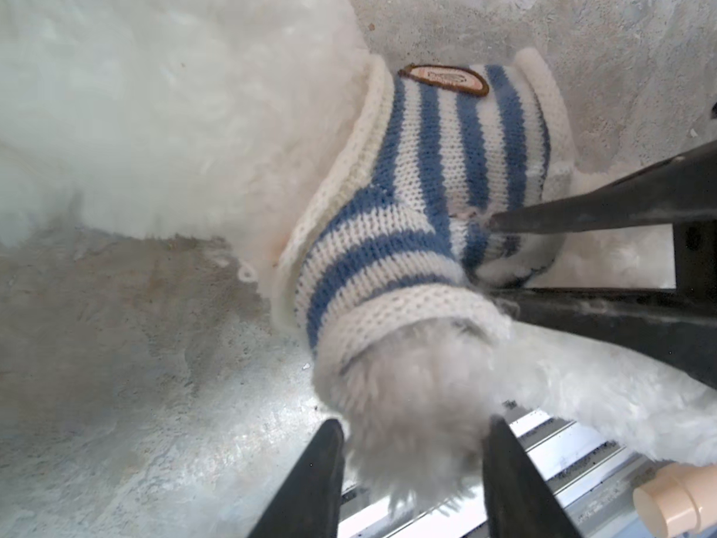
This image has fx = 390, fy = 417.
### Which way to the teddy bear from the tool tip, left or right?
left

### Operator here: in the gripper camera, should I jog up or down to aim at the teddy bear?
up

